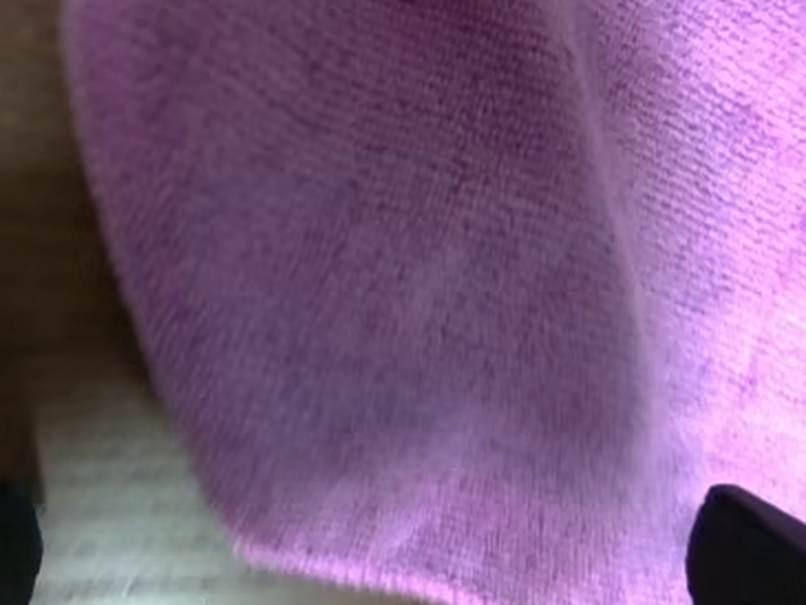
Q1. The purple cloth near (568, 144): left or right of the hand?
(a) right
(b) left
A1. a

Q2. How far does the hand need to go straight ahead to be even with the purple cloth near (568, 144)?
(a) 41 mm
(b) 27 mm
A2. a

